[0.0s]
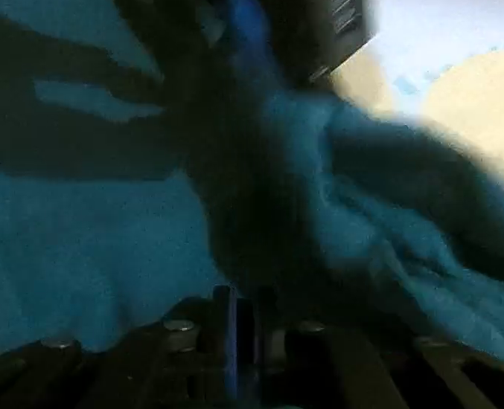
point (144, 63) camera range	24 centimetres
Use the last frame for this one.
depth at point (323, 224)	18 centimetres
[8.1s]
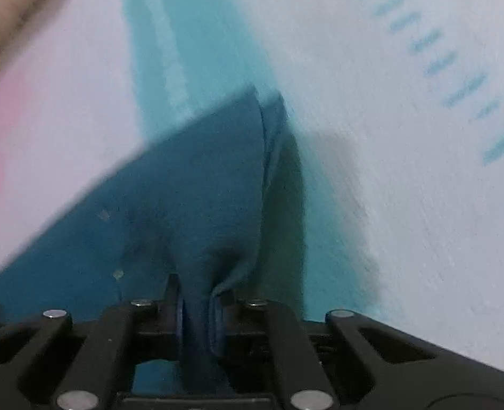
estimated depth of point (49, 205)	33 centimetres
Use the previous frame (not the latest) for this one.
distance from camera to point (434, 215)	18 centimetres
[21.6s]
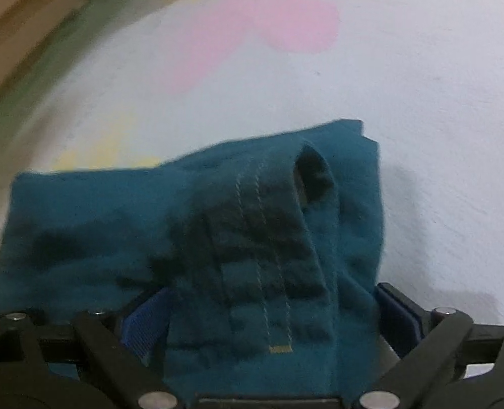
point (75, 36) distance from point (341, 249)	93 centimetres
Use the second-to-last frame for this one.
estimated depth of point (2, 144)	46 centimetres
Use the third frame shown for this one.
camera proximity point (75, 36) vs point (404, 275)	point (404, 275)
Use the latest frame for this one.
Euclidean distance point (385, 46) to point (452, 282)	17 centimetres
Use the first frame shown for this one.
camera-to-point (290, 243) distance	18 centimetres
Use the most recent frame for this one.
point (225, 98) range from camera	27 centimetres
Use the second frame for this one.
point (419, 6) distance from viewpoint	19 centimetres
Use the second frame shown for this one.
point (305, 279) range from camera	18 centimetres
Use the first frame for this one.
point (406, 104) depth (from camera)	24 centimetres
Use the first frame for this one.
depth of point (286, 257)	18 centimetres
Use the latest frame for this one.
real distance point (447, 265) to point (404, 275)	2 centimetres
